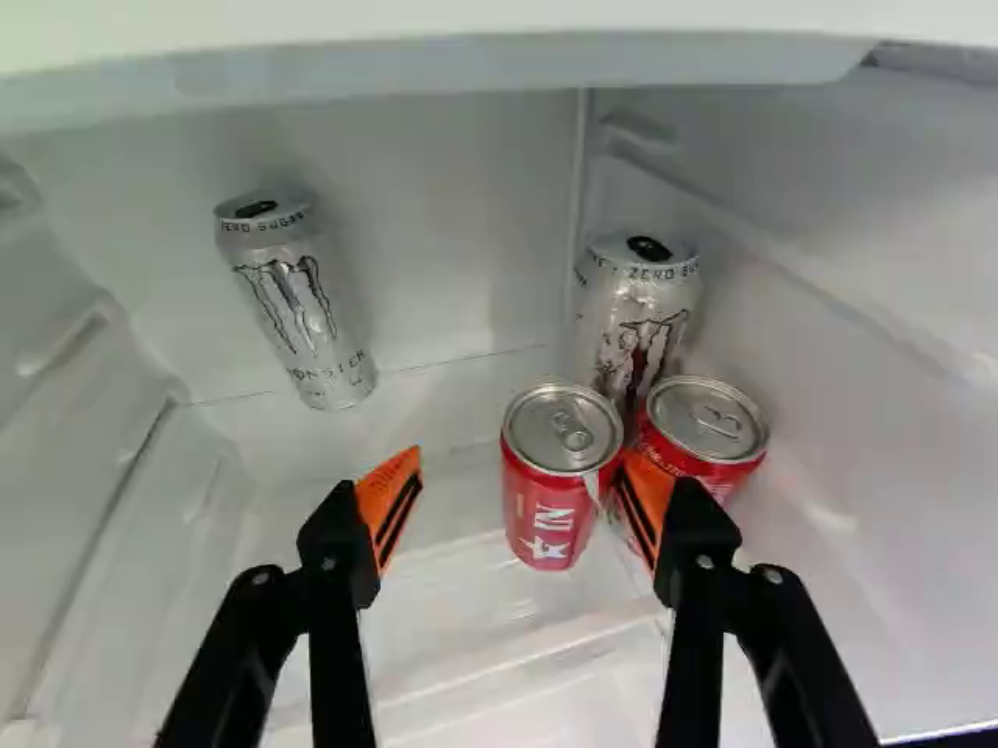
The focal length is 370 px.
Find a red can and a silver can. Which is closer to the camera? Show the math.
Red can: at (702, 427), depth: about 17.2 cm
Silver can: at (268, 234), depth: about 21.3 cm
Compare the depths: 17.2 < 21.3
Closer to the camera: red can
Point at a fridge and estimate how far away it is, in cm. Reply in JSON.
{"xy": [822, 164], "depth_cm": 13.7}
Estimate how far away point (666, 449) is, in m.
0.169
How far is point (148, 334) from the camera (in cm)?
28.7
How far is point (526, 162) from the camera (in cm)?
27.9
